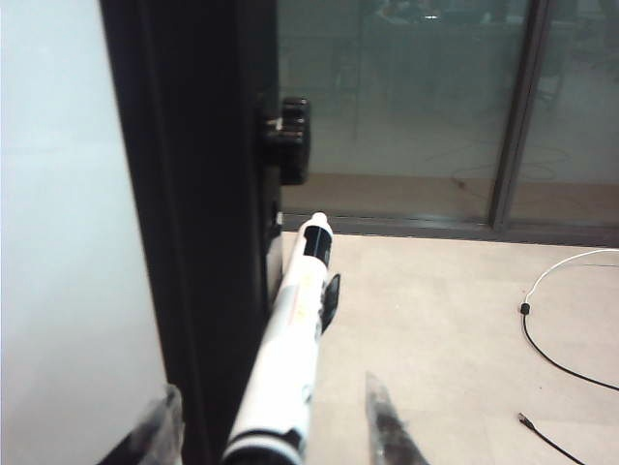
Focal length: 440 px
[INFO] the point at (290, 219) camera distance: 1.86 m
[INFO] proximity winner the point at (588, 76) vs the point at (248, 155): the point at (248, 155)
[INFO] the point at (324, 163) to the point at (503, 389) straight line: 1.03 m
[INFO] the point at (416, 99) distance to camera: 1.64 m
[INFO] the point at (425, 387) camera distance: 1.17 m
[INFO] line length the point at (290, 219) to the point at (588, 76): 1.22 m
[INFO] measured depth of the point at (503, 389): 1.17 m
